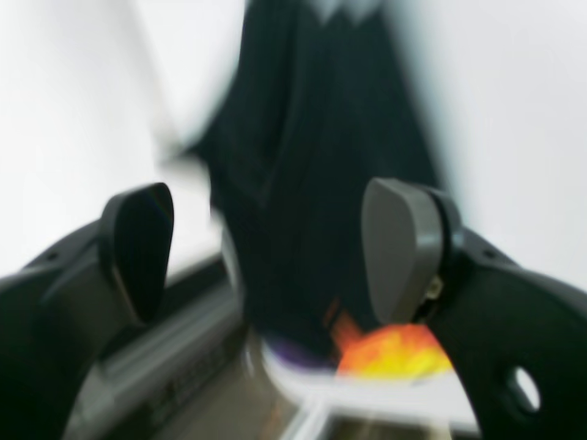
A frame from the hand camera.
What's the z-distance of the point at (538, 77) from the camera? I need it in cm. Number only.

18.7

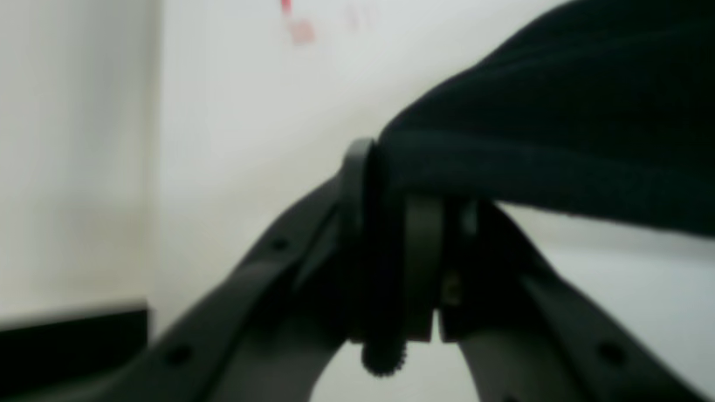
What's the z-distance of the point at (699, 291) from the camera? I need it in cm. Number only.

19.9

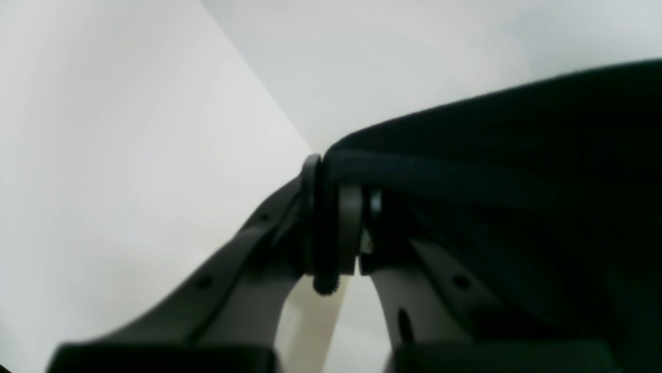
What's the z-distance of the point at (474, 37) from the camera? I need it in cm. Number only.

40.6

